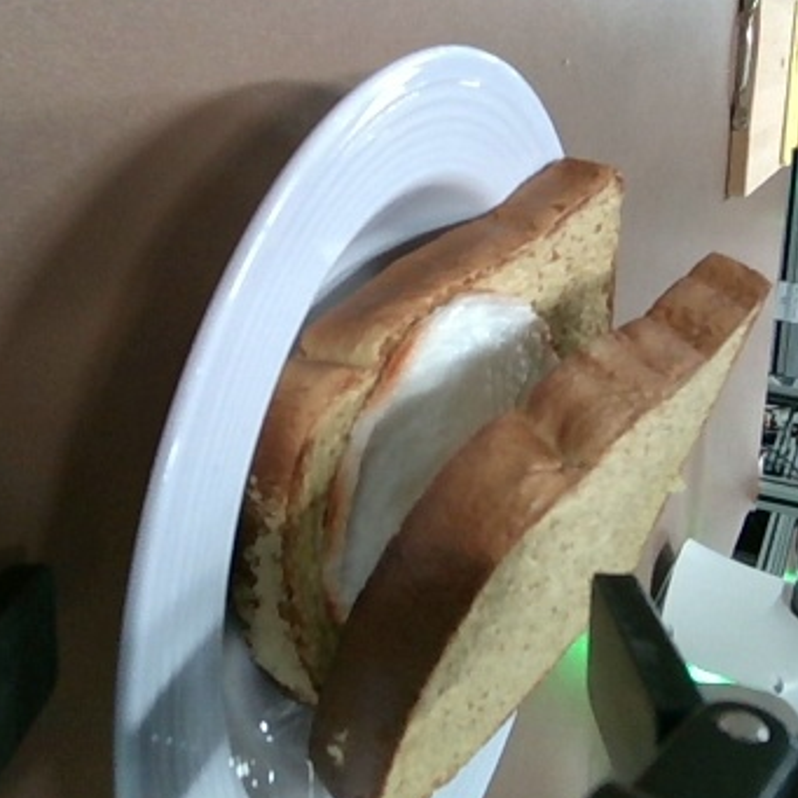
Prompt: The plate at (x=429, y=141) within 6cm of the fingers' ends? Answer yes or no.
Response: no

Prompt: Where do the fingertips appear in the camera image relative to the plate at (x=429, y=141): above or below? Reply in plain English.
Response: The fingertips appear below the plate at (x=429, y=141) in the camera image.

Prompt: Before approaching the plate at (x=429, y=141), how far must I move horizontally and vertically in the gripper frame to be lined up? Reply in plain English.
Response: The alignment correction needed for the plate at (x=429, y=141) in the tool frame is 2.1cm to the right and 8.9cm up.

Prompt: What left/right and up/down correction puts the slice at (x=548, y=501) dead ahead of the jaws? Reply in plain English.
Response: Aligning the claw with the slice at (x=548, y=501) in the end effector's frame takes 4.0cm to the right and 2.4cm up.

